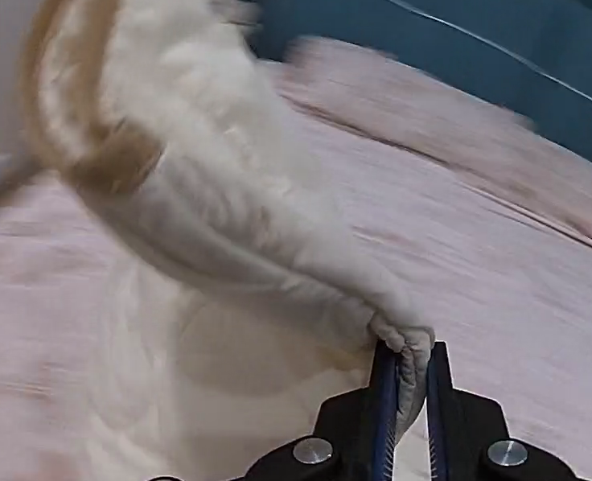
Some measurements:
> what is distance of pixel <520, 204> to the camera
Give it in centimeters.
Looks like 119.3 cm.
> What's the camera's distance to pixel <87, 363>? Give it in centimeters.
About 44.6 cm.
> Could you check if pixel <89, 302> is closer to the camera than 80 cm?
Yes.
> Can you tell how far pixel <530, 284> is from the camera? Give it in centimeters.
Pixel <530, 284> sits about 87.2 cm away.
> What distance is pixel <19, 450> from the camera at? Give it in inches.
The depth is 13.6 in.
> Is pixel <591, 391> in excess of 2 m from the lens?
No.
